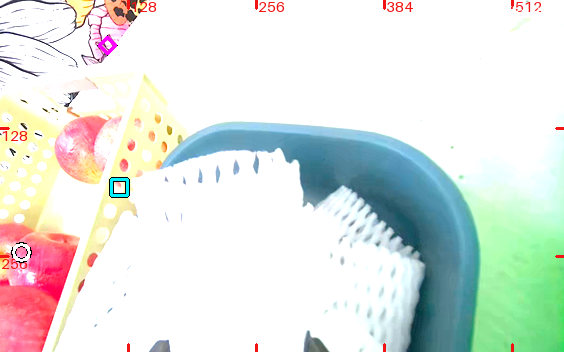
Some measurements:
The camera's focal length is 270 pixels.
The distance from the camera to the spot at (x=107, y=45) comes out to 15.3 in.
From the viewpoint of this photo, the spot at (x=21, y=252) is 7.1 in away.
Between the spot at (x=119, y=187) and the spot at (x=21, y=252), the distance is 4.4 in.
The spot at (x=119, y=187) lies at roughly 6.4 in from the camera.
